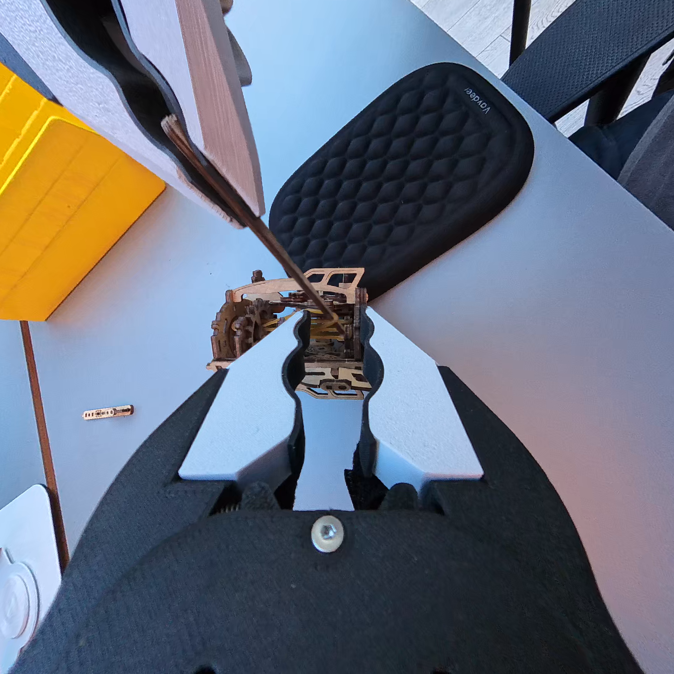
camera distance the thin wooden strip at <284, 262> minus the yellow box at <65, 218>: -17 cm.
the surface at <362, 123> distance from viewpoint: 21 cm.
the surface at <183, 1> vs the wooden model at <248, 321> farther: The wooden model at <248, 321>.
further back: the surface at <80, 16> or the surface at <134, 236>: The surface at <134, 236>.
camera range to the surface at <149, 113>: 9 cm.
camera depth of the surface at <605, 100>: 37 cm.
